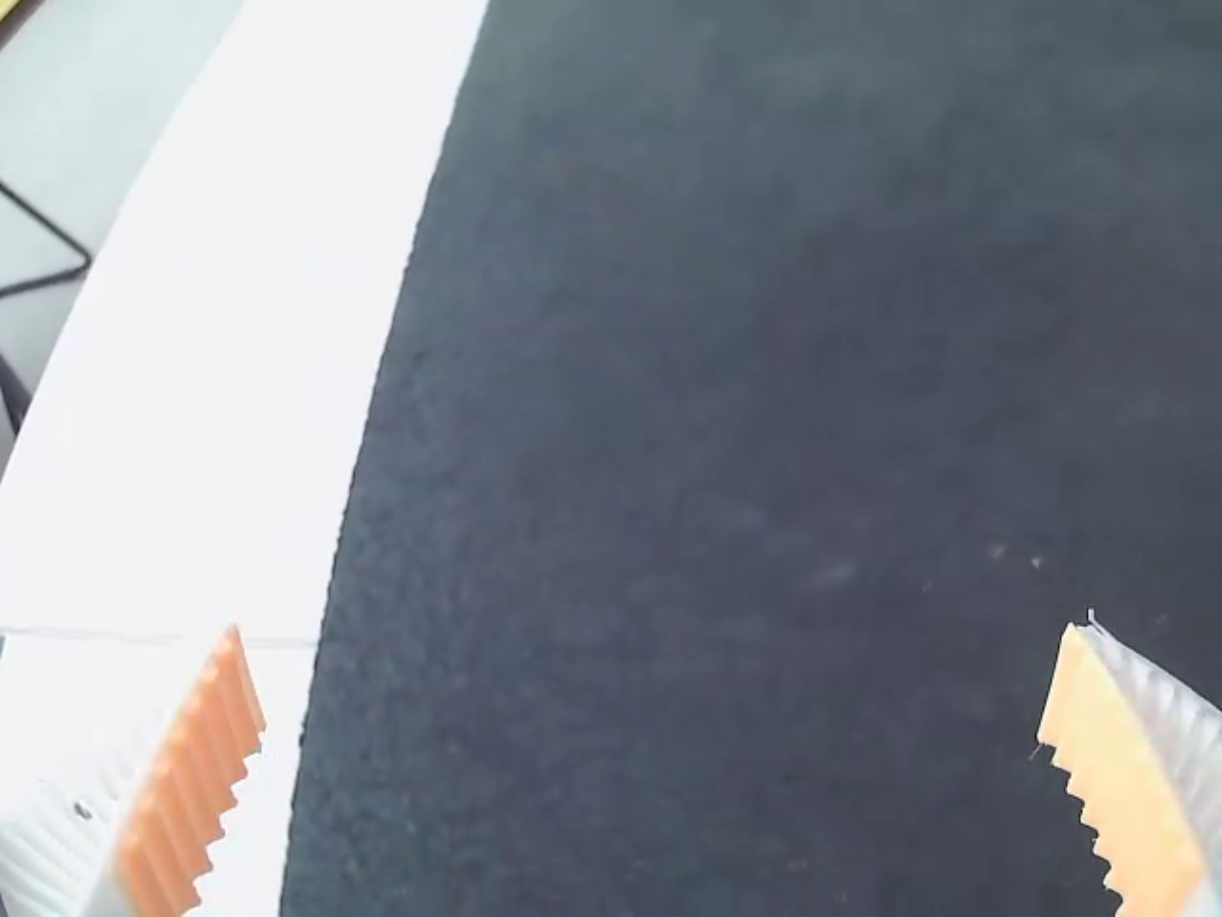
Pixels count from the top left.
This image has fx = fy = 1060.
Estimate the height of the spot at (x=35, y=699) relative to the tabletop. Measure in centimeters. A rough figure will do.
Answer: 0 cm.
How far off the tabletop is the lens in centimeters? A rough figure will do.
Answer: 39 cm.
